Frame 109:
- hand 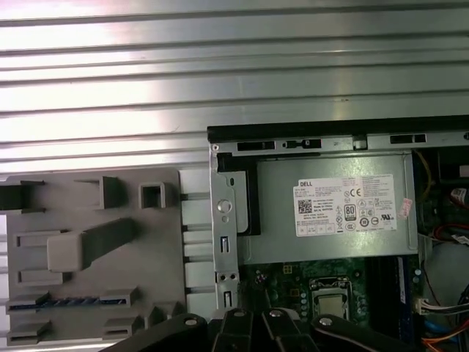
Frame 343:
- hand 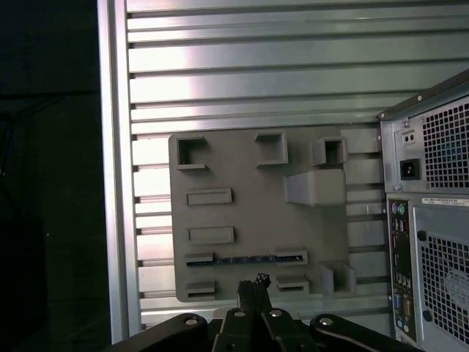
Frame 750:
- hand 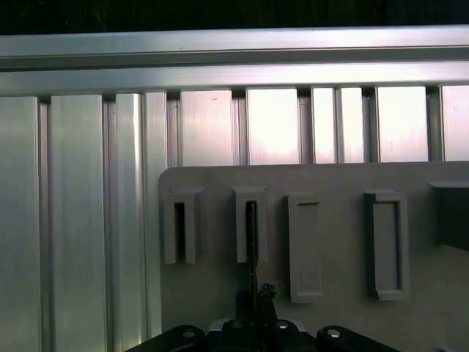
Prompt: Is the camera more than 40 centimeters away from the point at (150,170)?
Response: no

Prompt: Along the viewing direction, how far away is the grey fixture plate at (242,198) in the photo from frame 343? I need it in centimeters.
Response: about 36.2 centimeters

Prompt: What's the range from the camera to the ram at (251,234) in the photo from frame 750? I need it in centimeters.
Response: about 15.0 centimeters

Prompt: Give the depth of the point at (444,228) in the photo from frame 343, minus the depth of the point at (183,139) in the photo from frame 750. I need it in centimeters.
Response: 9.1 centimeters

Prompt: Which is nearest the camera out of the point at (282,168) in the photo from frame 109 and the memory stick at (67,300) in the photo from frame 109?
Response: the point at (282,168) in the photo from frame 109

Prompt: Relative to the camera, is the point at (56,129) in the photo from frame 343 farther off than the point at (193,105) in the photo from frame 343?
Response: yes

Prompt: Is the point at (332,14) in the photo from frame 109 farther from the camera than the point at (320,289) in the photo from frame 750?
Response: yes

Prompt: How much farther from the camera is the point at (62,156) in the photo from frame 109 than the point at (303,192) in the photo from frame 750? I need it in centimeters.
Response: 20.6 centimeters

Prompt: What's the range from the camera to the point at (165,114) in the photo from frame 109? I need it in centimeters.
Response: about 37.6 centimeters

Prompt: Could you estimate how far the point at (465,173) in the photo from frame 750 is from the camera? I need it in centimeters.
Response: about 17.1 centimeters

